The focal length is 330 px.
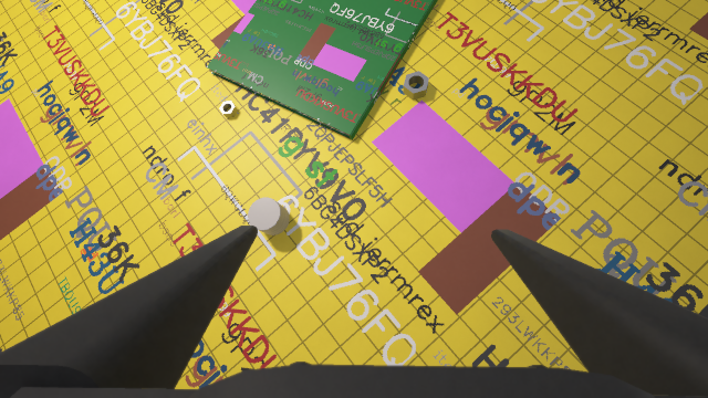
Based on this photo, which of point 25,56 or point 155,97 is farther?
point 25,56

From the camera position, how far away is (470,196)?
250 mm

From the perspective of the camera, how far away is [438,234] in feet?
0.803

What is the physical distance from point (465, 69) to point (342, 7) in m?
0.129

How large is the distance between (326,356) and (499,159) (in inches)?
7.75

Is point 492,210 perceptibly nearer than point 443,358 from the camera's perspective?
No

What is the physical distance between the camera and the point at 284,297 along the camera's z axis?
24.6cm

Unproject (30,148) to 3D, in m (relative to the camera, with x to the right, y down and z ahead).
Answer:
(-0.315, -0.049, 0.316)

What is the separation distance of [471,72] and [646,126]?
0.449 feet

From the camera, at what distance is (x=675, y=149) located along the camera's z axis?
0.789ft

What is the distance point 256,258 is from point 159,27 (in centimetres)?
27.2

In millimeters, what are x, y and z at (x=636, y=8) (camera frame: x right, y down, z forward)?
(241, -162, 277)

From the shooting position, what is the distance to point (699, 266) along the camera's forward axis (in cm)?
21.7

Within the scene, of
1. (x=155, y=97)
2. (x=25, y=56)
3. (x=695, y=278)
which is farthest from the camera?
(x=25, y=56)

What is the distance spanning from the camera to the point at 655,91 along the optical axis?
10.02 inches

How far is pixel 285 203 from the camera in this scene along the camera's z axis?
0.267 m

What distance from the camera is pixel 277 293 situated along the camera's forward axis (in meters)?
0.248
